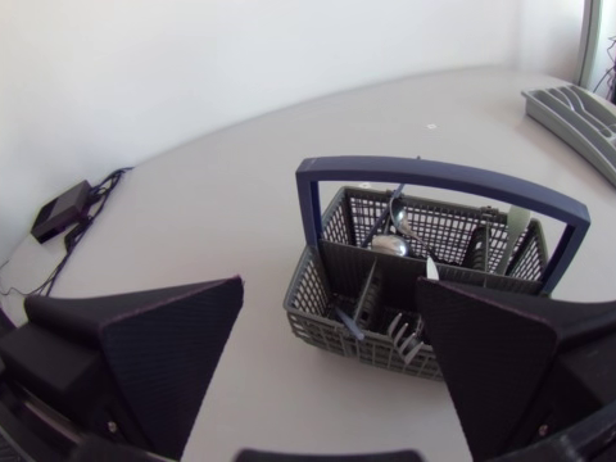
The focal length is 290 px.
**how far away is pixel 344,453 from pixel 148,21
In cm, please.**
Around 84.4 centimetres

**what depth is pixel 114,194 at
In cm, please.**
Around 64.8 centimetres

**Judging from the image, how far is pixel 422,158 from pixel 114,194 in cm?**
Around 74.4 centimetres

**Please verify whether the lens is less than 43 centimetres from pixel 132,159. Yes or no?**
No

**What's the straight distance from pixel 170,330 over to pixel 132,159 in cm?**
Around 81.8 centimetres

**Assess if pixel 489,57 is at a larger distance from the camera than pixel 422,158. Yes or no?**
Yes

